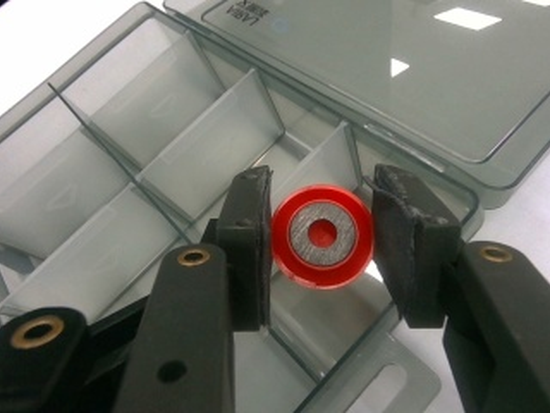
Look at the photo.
<question>Am I right that the surface at column 533, row 243 is closer to the camera than the surface at column 128, row 226, or not? Return JSON.</question>
<answer>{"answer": true}</answer>
<question>Range to the box lid at column 437, row 78? In mm, please. Return JSON.</question>
<answer>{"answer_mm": 169}</answer>
<question>Depth estimate for the surface at column 226, row 302, please. In mm, please. Return JSON.</question>
<answer>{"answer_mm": 61}</answer>
<question>Could you estimate how much farther the surface at column 528, row 54 is from the camera than the surface at column 358, row 221? In mm, please. Return JSON.</question>
<answer>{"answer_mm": 68}</answer>
